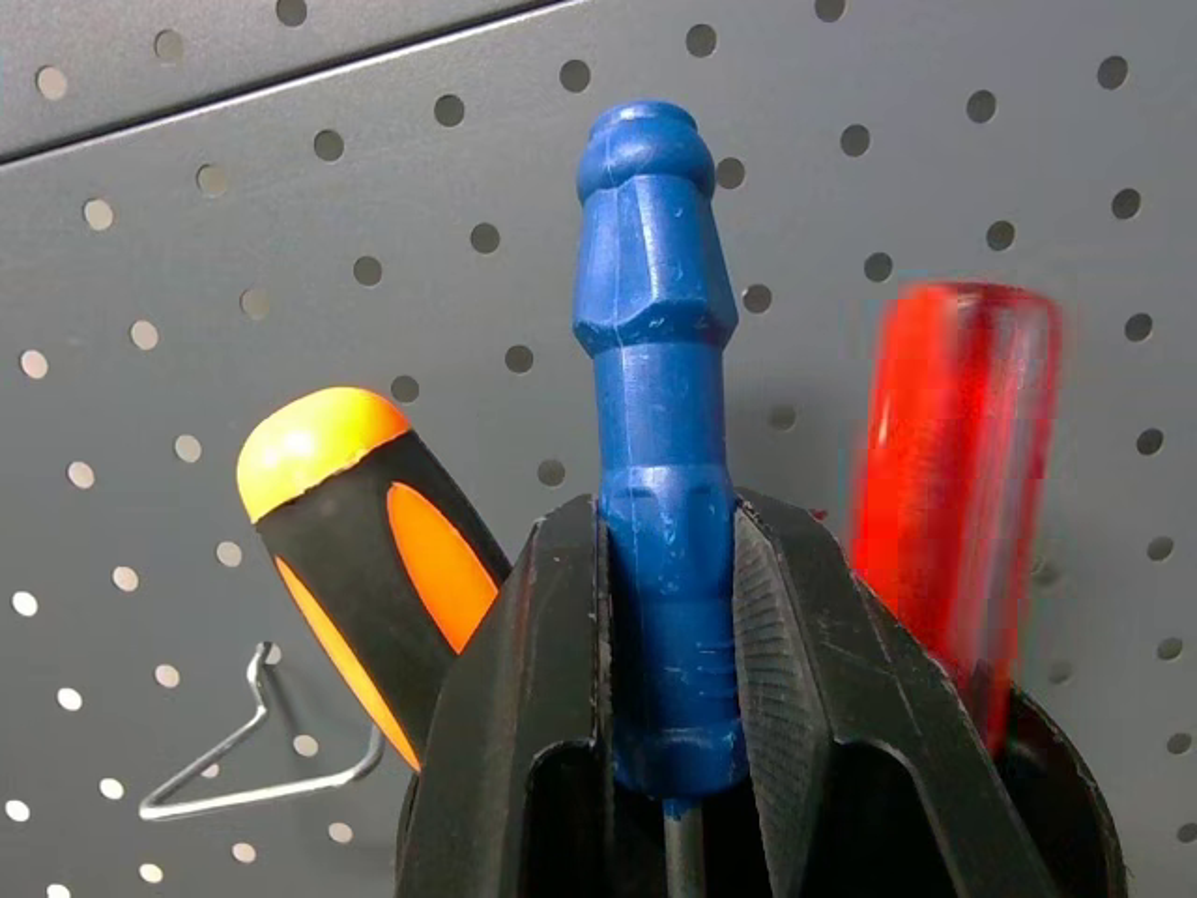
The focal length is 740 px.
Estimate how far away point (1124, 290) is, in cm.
17.8
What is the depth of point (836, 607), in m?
0.070
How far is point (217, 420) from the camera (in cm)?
19.1
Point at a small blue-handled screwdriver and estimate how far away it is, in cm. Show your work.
Pixel: (655, 307)
Edge pixels: (601, 499), (733, 497)
Apparent size = sqrt((733 - 601)^2 + (499 - 497)^2) = 132 px
Real size ≈ 1.6 cm
Distance from the camera = focal length * real size / apparent size = 740 * 1.6 / 132 = 9.0 cm
